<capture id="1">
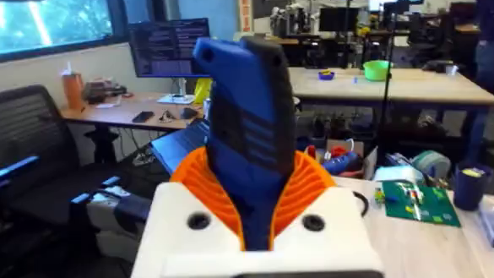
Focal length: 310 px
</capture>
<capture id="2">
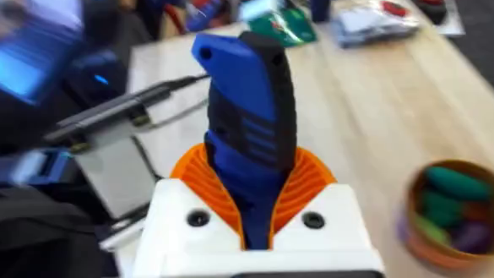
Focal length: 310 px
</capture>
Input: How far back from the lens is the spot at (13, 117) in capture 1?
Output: 6.1 ft
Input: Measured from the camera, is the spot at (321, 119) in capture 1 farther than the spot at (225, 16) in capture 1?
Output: no
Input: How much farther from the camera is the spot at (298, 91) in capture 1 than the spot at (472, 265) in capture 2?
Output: 6.9 ft
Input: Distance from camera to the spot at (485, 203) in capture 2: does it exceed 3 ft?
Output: no
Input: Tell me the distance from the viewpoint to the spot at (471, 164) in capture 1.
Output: 2.6 ft
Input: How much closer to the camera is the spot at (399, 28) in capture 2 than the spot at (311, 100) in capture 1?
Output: 5.6 ft
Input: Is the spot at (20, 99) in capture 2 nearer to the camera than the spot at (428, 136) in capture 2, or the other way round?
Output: the spot at (428, 136) in capture 2
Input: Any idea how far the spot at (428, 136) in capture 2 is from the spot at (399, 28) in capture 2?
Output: 1.0 ft
